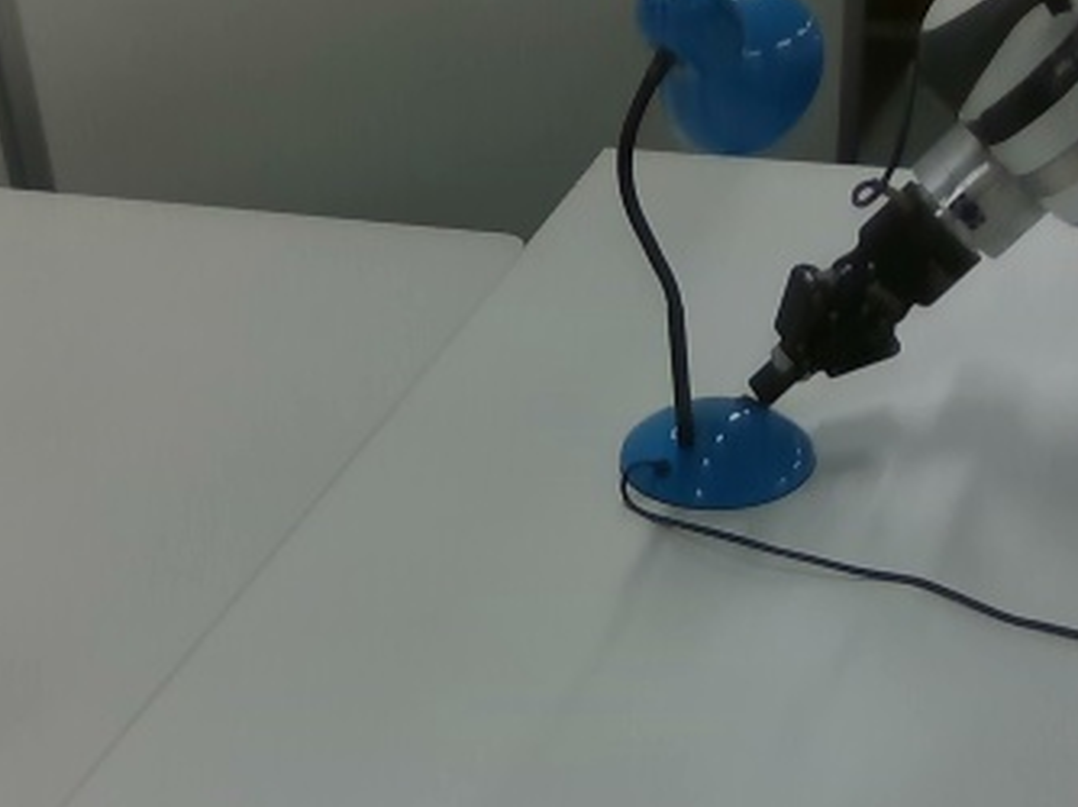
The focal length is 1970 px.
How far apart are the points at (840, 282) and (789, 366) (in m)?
0.078
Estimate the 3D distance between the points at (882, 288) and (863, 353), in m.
0.061
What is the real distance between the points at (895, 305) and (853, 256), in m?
0.058
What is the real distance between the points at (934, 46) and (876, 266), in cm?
18.5
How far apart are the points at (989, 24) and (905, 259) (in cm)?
20.2
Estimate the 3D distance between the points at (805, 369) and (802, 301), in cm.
7.0
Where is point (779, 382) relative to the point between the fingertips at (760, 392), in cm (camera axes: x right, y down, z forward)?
1.1, -0.4, -1.8
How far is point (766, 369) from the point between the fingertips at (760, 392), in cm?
2.2
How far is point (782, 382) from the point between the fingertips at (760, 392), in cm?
2.2
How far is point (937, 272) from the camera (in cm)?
134.8
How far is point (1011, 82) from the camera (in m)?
1.189
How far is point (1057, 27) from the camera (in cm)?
116.9
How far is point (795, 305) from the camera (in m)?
1.371
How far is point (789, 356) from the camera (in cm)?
140.8
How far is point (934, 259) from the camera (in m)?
1.342
